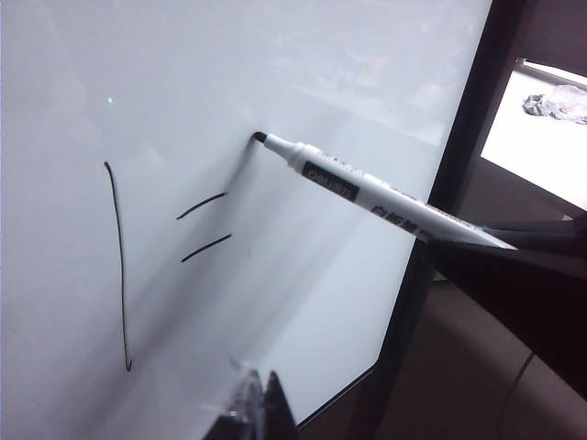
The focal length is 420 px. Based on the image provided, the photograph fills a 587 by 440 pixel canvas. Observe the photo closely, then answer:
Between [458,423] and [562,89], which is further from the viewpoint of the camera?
[458,423]

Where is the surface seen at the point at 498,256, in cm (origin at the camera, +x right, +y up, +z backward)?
(7.8, -1.4, -16.6)

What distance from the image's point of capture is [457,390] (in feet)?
4.130

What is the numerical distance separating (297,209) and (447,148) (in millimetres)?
166

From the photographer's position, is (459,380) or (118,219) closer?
(118,219)

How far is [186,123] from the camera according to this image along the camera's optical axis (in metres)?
0.180

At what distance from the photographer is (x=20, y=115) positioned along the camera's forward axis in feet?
0.456

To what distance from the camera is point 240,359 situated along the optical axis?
1.009 feet

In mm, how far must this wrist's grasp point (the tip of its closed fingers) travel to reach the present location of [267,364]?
256

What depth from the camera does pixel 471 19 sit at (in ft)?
0.939

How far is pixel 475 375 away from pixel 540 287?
131.4 cm

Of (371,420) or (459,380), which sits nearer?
(371,420)

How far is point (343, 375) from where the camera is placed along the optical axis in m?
0.471

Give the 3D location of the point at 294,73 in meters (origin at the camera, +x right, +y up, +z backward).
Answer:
(-0.003, 0.073, -0.206)

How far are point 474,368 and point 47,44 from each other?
1449 mm

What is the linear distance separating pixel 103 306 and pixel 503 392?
1.365 m

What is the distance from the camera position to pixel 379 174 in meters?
0.305

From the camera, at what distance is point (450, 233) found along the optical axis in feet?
0.586

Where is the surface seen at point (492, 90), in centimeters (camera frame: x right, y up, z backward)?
(14.7, 10.1, -32.1)

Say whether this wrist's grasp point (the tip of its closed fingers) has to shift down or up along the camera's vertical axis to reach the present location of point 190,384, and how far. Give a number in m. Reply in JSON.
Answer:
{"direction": "down", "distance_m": 0.072}

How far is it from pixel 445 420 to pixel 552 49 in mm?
1231

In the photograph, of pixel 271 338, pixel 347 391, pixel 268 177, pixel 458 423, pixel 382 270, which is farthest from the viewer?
pixel 458 423

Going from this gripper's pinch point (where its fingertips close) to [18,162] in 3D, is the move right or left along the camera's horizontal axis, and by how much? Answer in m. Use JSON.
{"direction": "left", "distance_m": 0.089}

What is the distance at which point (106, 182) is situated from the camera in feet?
0.559

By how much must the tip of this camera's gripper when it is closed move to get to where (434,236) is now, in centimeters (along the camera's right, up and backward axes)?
(6.7, 3.1, -8.6)

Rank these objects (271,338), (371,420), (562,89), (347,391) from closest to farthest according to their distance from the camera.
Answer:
(271,338) → (347,391) → (371,420) → (562,89)

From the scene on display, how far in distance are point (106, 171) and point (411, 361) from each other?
4.356 feet
